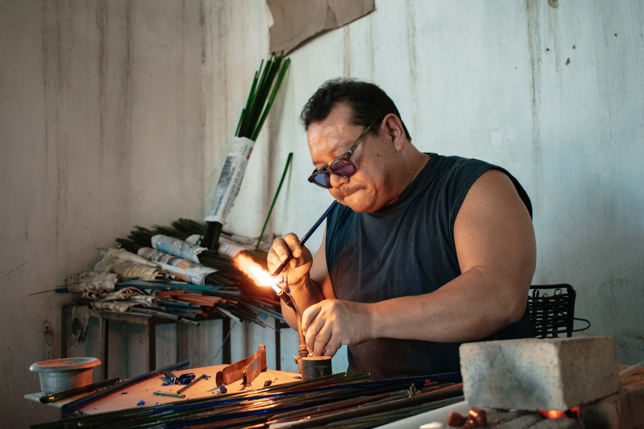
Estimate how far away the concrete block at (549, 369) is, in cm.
80.4
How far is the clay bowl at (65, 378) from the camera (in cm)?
173.4
